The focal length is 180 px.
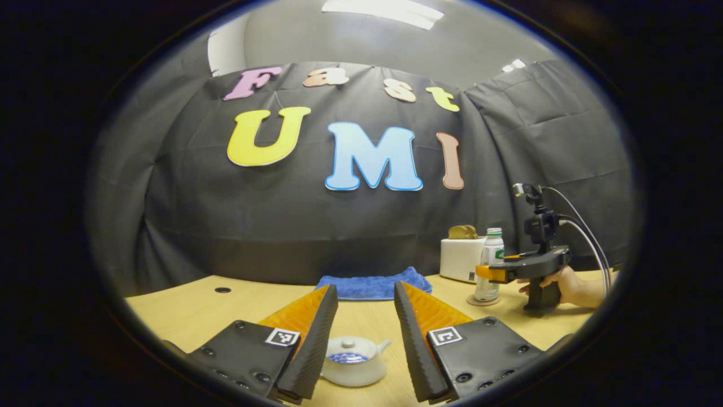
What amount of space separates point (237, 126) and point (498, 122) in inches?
55.76

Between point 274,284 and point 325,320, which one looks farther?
point 274,284

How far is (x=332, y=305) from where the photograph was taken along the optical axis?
0.127 m

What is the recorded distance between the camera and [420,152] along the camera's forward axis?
0.747 meters

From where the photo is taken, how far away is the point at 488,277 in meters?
0.294

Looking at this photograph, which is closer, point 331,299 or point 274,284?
point 331,299

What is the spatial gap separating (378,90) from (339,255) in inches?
38.09

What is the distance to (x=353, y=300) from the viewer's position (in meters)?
0.468

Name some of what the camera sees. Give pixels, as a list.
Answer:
- lidded teapot (354, 367)

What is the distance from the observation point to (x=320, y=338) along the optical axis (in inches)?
3.03

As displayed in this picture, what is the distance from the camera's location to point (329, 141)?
675 millimetres

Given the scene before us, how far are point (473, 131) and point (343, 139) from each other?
0.768 metres

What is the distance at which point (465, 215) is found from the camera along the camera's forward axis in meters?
0.731

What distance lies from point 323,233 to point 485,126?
3.740 feet

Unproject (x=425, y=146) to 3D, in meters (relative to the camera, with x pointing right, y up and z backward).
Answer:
(0.289, 0.332, -0.761)

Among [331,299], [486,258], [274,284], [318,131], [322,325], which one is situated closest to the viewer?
[322,325]

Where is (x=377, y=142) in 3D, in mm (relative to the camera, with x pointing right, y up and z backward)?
(62, 320, -714)

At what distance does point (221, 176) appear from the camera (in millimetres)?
566
